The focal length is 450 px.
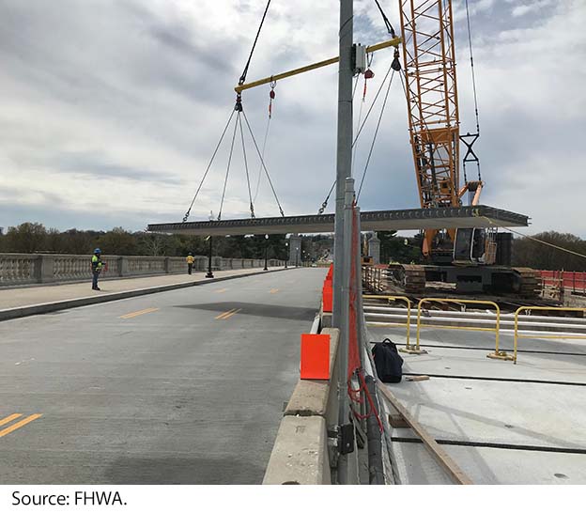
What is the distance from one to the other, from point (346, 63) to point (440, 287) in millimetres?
20107

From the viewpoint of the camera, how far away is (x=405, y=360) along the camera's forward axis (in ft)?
31.3

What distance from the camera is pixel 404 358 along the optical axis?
31.9ft

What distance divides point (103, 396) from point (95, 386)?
554 mm

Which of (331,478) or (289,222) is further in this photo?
(289,222)

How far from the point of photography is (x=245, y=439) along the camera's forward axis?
15.9 ft

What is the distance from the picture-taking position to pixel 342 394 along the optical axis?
4.48 meters

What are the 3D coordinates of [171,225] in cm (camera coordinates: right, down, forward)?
(-526, -132, 1967)

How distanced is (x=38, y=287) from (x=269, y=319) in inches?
512

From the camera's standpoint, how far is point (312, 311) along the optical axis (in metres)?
16.8

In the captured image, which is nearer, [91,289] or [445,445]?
[445,445]

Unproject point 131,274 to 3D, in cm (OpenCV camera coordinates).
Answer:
(-1108, 126, 3130)

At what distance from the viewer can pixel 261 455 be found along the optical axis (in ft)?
14.6

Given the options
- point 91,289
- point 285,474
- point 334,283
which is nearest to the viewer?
point 285,474

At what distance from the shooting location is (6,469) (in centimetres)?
396

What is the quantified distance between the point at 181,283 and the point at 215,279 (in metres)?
6.77

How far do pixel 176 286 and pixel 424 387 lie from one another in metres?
20.5

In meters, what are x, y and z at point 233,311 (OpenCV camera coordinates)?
(-2.09, 1.92, 15.94)

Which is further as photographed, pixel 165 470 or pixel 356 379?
pixel 356 379

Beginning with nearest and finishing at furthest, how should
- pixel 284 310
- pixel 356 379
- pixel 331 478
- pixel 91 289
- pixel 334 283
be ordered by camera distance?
pixel 331 478 → pixel 334 283 → pixel 356 379 → pixel 284 310 → pixel 91 289

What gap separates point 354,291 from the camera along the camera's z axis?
18.4 feet

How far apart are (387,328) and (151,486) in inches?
445

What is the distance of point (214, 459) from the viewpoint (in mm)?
4301
